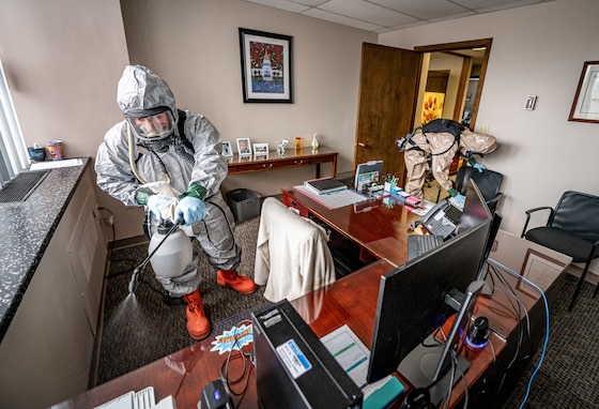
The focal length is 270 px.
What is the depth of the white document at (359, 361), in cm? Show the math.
Endpoints: (339, 327), (389, 404)
Physical size ≈ 28.2 cm
Size in pixels = √((389 - 339)² + (404 - 327)²) = 92 px
Distance = focal length · physical size / size in pixels = 270 · 28.2 / 92 = 82.8 cm
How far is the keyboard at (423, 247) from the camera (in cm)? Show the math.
Endpoints: (407, 242), (443, 242)
Physical size ≈ 17.4 cm
Size in pixels = 443 - 407 = 36 px
Distance = focal length · physical size / size in pixels = 270 · 17.4 / 36 = 130.5 cm
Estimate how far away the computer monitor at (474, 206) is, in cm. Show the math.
Endpoints: (471, 178), (458, 234)
Physical size ≈ 20.9 cm
Size in pixels = √((471 - 458)² + (234 - 178)²) = 57 px
Distance = focal length · physical size / size in pixels = 270 · 20.9 / 57 = 99.0 cm
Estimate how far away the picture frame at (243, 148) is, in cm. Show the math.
Endpoints: (244, 137), (244, 156)
Physical size ≈ 22.3 cm
Size in pixels = 156 - 137 = 19 px
Distance = focal length · physical size / size in pixels = 270 · 22.3 / 19 = 316.9 cm
